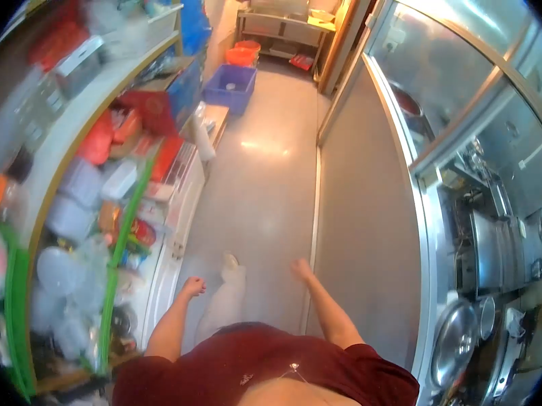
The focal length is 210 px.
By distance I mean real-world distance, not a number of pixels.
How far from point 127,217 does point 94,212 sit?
141 mm

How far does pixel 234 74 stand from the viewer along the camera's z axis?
199.1 cm

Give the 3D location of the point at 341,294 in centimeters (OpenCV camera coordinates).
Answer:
(50.2, 65.7, 132.1)

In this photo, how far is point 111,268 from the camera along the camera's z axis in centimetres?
42.5

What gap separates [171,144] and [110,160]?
1.356 feet

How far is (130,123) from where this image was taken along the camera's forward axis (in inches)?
20.14

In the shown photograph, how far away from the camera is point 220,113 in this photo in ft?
5.213

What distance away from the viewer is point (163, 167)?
902 millimetres

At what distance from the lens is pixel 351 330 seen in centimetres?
37.3

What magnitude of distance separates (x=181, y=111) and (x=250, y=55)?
6.278ft

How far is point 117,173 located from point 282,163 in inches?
52.66

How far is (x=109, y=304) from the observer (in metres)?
0.394

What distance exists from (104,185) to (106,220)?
0.369ft

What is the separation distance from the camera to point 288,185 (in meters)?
1.615

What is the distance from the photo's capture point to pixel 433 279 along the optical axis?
39.5 centimetres

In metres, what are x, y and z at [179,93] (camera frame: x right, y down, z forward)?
(-0.306, -0.365, 0.578)

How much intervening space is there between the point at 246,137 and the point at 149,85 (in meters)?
1.330

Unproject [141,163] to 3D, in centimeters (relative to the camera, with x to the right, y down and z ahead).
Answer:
(-42.6, -12.8, 58.1)
